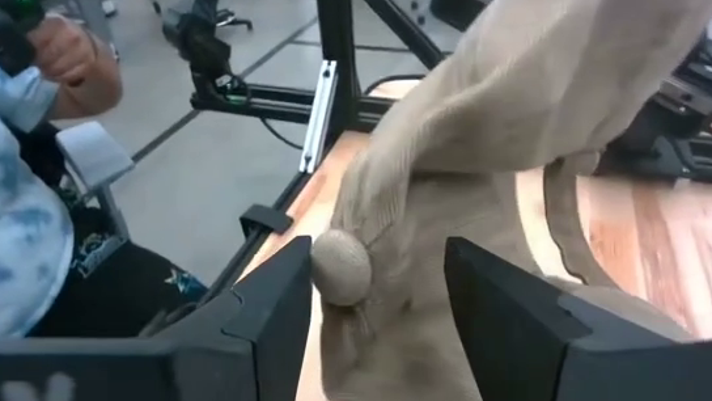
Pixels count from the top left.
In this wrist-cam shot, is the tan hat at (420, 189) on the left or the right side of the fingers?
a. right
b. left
a
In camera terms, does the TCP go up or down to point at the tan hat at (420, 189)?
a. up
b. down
a
